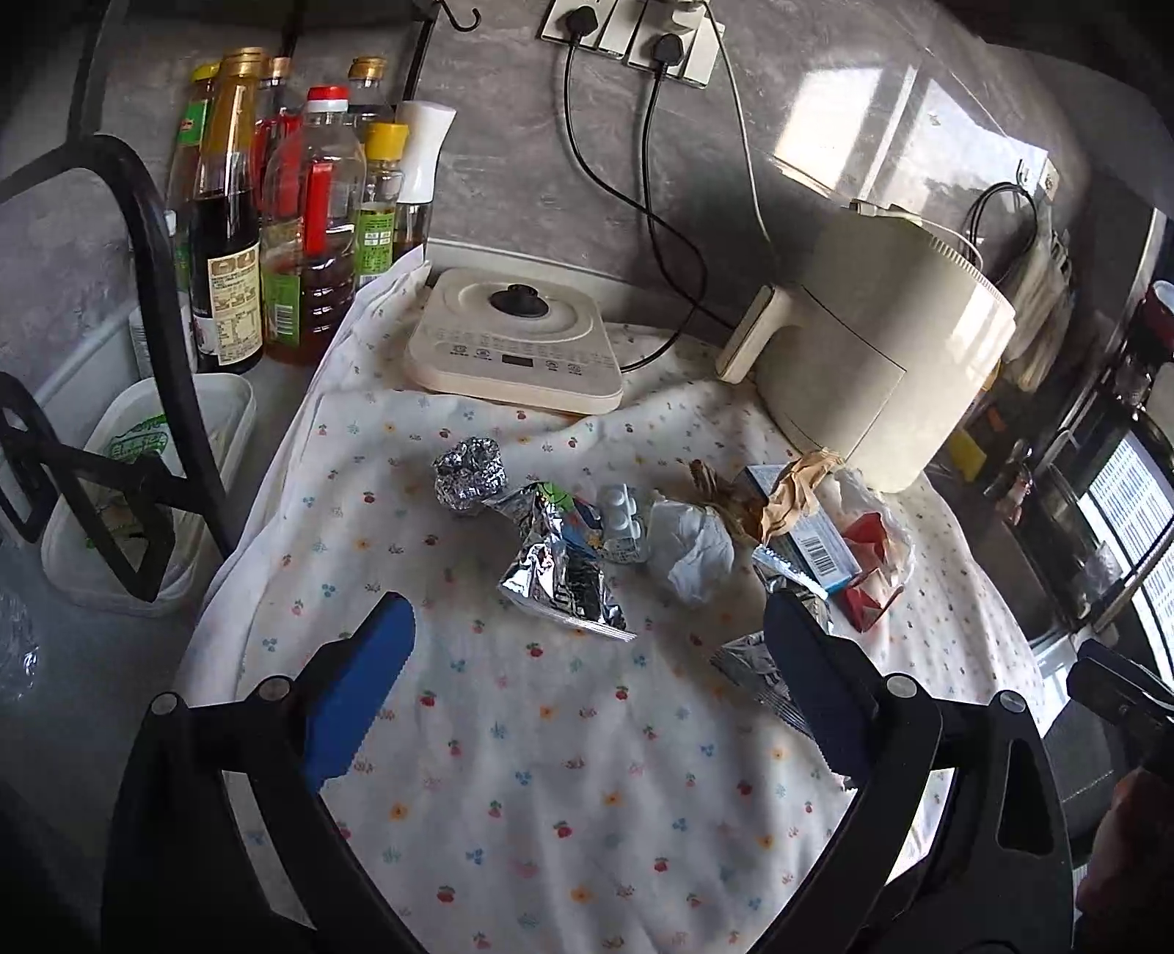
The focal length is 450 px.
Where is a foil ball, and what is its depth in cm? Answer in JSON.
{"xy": [469, 477], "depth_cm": 23.1}
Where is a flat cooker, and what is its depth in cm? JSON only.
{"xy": [516, 340], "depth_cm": 36.0}
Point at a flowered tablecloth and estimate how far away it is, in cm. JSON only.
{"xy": [557, 771], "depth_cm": 16.0}
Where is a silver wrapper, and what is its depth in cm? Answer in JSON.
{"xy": [561, 573], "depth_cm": 22.0}
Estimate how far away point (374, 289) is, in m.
0.350
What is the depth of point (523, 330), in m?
0.377
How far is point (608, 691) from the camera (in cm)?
19.6
